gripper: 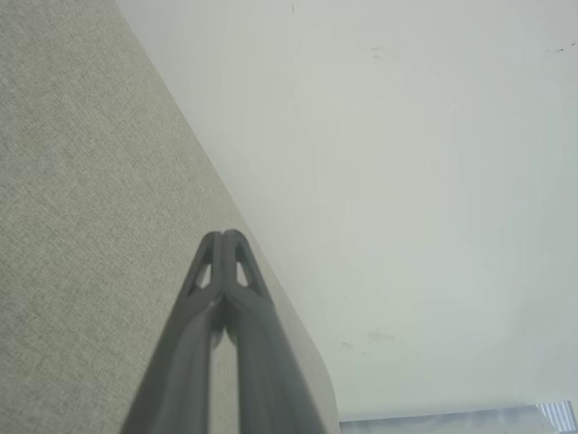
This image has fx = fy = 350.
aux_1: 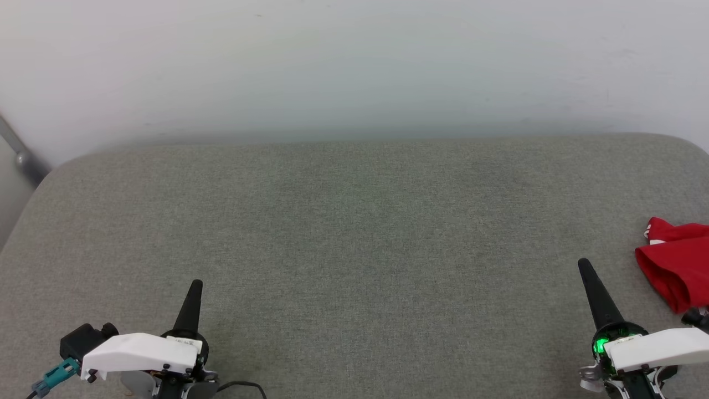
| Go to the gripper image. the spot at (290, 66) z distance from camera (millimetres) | 542 |
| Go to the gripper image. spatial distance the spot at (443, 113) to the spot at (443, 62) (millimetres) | 83 |
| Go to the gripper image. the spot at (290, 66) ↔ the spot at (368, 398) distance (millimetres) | 1067 |
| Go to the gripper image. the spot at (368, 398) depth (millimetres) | 1173 |
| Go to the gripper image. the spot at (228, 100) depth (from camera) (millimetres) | 568 |
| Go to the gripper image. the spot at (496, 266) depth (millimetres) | 811 |
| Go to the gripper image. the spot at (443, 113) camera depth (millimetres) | 598 |
